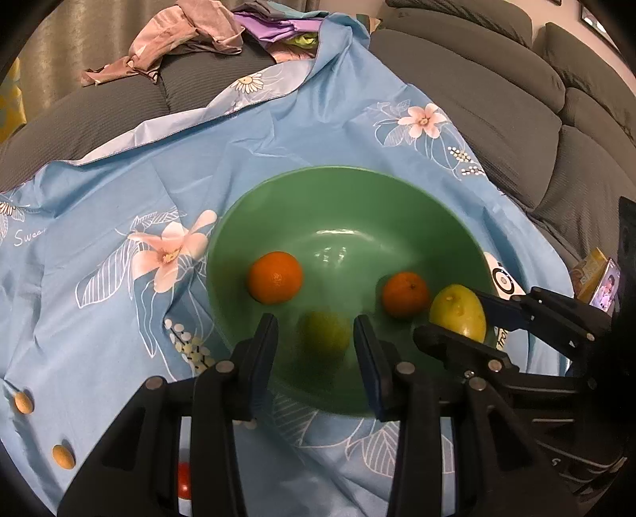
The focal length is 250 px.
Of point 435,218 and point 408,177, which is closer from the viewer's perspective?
point 435,218

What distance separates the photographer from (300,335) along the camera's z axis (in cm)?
19.0

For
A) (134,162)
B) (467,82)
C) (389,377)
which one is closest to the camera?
(389,377)

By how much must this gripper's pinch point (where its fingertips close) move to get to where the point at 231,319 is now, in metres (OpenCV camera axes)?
(-0.050, 0.000, 0.002)

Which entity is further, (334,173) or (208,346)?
(334,173)

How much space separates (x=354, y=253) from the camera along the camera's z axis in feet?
0.819

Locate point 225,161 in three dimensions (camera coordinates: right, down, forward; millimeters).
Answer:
(-128, -135, 297)

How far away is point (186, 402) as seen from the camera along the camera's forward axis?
0.061 m

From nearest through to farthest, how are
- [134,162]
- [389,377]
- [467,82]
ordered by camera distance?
[389,377], [134,162], [467,82]

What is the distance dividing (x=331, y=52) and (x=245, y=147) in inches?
13.05

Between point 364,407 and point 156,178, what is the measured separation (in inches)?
15.03

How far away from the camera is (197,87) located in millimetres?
360

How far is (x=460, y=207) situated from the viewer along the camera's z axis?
0.354 meters

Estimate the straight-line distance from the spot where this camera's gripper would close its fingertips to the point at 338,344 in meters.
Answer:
0.062

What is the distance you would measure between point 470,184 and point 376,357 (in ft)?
1.471

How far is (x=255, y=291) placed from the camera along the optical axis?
18.8 centimetres

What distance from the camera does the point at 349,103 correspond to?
498 mm

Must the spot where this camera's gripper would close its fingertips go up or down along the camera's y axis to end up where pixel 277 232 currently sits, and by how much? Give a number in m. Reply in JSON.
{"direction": "up", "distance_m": 0.060}

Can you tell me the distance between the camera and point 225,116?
1.330ft

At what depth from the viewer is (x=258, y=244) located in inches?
7.96

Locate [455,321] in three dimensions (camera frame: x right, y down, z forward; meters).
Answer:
(0.072, 0.032, 0.111)

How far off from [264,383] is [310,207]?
0.182 metres

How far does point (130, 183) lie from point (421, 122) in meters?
0.595

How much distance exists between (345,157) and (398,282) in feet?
0.937

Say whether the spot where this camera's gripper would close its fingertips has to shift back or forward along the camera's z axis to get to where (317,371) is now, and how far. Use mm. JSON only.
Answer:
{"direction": "forward", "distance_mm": 40}

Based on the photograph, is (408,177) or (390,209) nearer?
(390,209)

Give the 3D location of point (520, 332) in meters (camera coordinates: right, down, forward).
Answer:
(0.250, 0.090, 0.215)
